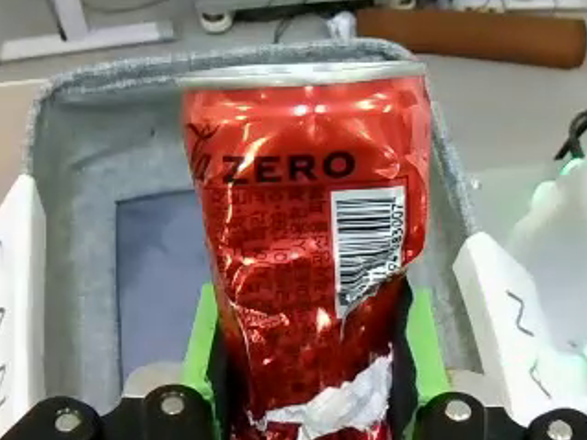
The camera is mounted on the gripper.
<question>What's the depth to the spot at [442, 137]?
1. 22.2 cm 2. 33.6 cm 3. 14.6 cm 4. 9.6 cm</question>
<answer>2</answer>
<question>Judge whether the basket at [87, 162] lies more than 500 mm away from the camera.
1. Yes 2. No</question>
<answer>2</answer>
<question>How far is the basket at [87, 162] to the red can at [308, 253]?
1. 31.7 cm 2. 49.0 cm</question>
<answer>1</answer>
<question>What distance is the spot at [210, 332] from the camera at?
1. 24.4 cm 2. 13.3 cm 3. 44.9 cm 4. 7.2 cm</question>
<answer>2</answer>
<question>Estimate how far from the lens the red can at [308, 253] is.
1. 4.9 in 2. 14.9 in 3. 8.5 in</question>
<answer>1</answer>
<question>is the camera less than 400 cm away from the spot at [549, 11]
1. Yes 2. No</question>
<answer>1</answer>
